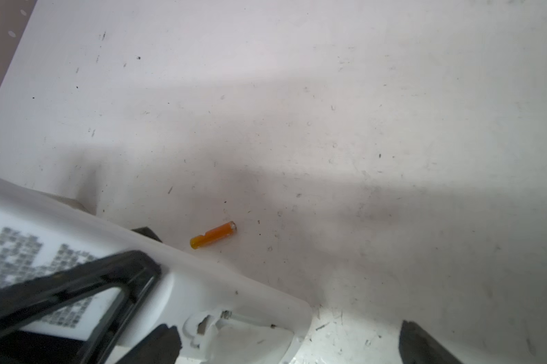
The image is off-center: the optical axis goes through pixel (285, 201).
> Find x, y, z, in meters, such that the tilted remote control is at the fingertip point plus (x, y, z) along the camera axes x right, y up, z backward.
(-0.039, 0.005, -0.024)
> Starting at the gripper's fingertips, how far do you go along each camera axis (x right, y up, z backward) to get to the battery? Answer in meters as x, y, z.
(-0.064, 0.023, -0.109)
